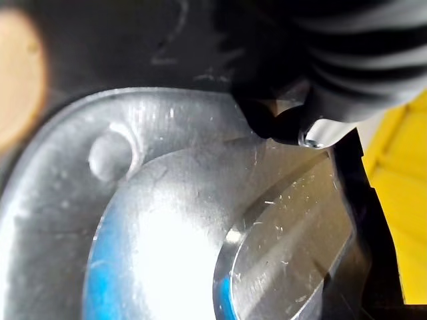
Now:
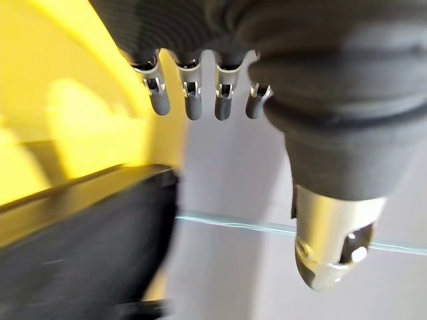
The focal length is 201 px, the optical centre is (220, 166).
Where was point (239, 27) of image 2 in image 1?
on the gripper
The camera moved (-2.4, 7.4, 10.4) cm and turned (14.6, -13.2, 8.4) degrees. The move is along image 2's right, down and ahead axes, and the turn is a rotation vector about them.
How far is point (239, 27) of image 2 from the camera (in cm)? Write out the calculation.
In image 1: it moves with the camera, so can't triangulate
Estimated depth ≈ 5.2 cm
